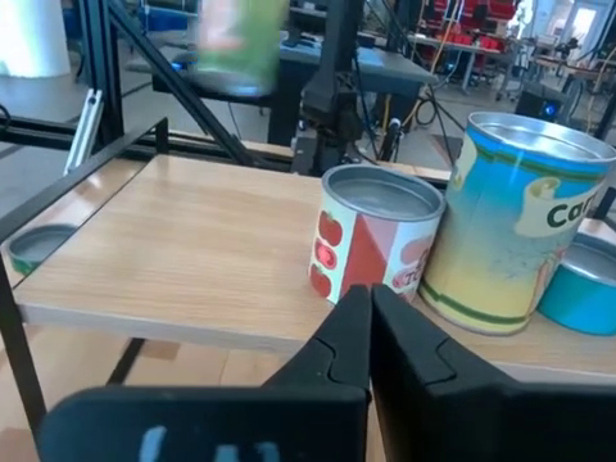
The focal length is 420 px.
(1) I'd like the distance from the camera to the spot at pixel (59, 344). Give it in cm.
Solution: approximately 35.5 cm
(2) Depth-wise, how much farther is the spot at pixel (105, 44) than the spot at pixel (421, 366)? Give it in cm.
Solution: approximately 57.1 cm
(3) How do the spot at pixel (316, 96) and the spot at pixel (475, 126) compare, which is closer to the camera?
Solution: the spot at pixel (475, 126)
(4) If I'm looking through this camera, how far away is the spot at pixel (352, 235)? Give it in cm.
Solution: approximately 19.9 cm
